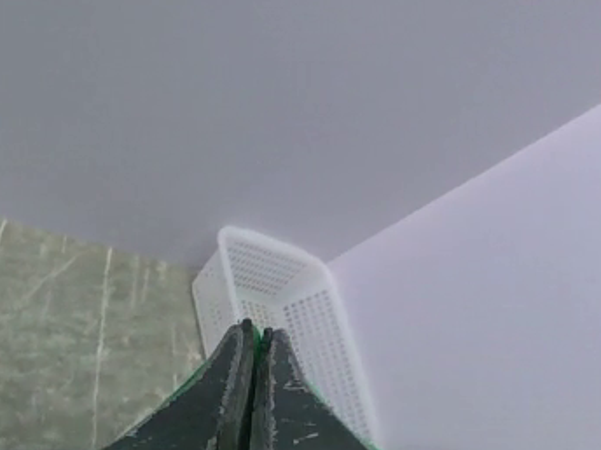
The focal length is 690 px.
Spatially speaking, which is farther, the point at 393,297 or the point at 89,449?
the point at 393,297

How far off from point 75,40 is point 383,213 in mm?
555

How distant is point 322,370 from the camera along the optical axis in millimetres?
1048

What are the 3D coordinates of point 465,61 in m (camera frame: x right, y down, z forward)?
(0.183, -0.180, 0.770)

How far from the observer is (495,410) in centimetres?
90.0

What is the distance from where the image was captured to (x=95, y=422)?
734 mm

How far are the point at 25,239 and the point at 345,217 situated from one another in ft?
1.467

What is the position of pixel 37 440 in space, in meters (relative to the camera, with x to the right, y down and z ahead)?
(-0.264, 0.216, 0.669)

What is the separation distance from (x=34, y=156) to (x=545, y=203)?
64.7 cm

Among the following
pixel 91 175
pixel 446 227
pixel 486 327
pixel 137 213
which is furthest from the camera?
pixel 446 227

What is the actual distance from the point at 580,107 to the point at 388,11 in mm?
372

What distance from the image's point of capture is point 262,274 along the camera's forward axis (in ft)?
3.434

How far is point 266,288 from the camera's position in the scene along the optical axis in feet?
3.560

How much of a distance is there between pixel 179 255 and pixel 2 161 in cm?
31.9

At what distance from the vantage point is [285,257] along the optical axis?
3.389 ft

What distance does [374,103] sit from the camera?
0.794m

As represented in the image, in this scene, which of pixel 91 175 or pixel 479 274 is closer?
pixel 91 175

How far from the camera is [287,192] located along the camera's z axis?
91.1cm

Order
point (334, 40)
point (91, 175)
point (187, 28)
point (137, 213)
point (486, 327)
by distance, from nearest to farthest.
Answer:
point (187, 28), point (334, 40), point (91, 175), point (137, 213), point (486, 327)

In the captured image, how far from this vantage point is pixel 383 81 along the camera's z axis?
0.763m

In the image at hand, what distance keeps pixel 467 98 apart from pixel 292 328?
46.8cm

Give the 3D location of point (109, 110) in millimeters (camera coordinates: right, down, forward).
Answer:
(-191, -114, 686)

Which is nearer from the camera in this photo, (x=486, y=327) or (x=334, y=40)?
(x=334, y=40)
